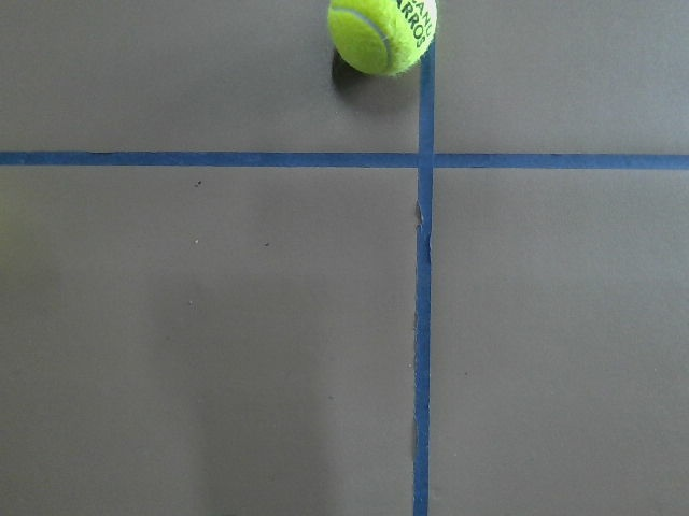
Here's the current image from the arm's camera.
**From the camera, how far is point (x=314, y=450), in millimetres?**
347 millimetres.

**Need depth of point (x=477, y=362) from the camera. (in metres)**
0.343 metres.

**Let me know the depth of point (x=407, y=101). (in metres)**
0.348 metres.

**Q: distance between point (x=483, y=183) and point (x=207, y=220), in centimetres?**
19.6 centimetres.

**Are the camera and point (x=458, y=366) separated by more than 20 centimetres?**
Yes.

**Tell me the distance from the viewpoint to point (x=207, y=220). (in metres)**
0.353 metres.

